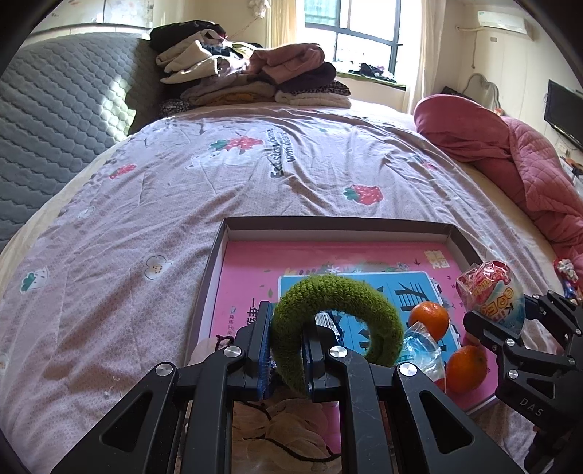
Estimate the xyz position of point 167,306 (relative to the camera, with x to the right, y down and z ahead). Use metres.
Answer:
(-0.111, 0.052, 0.182)

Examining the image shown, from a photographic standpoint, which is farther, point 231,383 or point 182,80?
point 182,80

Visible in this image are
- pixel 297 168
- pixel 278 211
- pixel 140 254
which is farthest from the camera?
pixel 297 168

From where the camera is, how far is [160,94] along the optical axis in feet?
2.653

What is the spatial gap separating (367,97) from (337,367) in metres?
2.943

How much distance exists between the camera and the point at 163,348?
15.4cm

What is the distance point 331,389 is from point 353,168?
40.2 cm

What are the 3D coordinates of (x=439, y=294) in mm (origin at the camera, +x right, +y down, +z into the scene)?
(165, 48, 201)

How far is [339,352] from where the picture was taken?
78mm

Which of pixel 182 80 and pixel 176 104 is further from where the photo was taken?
pixel 176 104

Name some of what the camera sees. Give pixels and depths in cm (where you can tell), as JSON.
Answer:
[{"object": "shallow box lid", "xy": [327, 227], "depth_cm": 24.9}, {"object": "pink quilt", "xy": [510, 153]}, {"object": "green knitted hair ring", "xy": [339, 291]}, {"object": "grey headboard", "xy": [47, 120]}, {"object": "cream scrunchie", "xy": [280, 433], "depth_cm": 8.6}]

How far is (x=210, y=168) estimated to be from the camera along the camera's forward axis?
36.5 centimetres

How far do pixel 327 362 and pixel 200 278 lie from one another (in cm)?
16.8

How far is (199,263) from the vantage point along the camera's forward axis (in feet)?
0.727

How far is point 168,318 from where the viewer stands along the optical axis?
17.4 centimetres

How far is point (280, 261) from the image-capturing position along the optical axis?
230 mm

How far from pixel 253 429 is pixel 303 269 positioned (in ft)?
0.520

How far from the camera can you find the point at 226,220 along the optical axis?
0.237m
